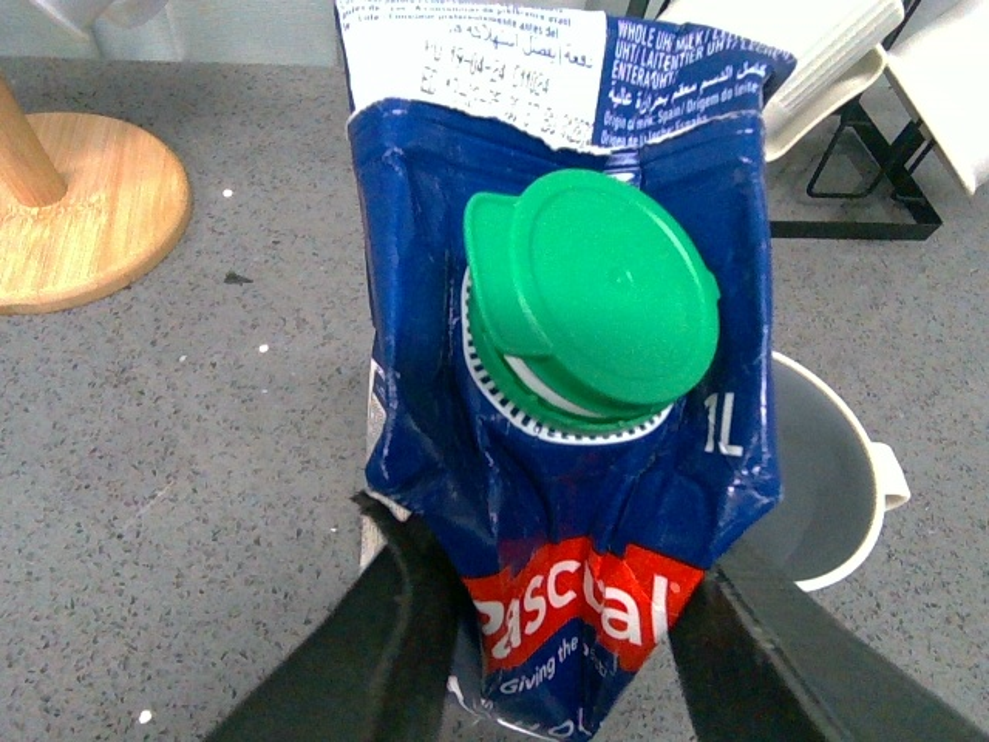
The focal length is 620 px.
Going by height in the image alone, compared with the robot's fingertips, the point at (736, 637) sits lower.
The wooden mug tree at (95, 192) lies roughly 316 mm from the fingertips.
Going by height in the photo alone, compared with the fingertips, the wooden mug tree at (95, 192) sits higher.
